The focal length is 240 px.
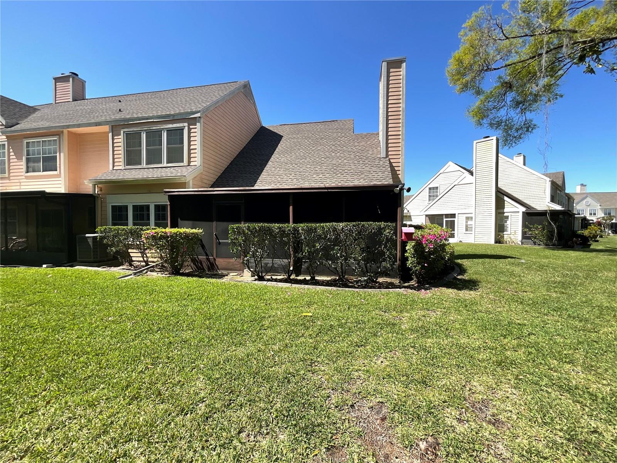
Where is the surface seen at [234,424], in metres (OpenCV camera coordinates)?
(-0.63, 1.65, 2.02)

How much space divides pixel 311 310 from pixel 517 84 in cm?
1290

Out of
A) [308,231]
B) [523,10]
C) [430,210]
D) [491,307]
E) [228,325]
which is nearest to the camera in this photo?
[228,325]

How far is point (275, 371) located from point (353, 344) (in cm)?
118

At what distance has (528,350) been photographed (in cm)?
323

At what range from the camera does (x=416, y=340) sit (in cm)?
345

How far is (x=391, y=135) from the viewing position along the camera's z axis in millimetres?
8898

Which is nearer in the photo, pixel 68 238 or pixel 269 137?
pixel 68 238

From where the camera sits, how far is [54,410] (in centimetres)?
215

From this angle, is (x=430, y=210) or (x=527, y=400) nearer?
(x=527, y=400)

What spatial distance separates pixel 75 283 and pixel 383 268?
8.06 metres

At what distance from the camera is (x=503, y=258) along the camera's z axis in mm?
11117

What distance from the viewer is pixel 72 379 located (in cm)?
255

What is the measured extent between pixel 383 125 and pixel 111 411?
10050mm

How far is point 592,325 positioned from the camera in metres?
4.05

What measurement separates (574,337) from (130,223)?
12.7m

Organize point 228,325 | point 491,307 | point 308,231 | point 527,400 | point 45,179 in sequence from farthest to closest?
point 45,179
point 308,231
point 491,307
point 228,325
point 527,400

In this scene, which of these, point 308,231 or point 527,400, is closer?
point 527,400

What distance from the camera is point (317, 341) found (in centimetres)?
339

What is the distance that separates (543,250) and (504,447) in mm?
18243

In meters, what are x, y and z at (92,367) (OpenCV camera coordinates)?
(-2.50, 1.57, 2.74)

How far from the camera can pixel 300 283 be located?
6.69 m

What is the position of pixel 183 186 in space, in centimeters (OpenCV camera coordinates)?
(-474, -172, 895)
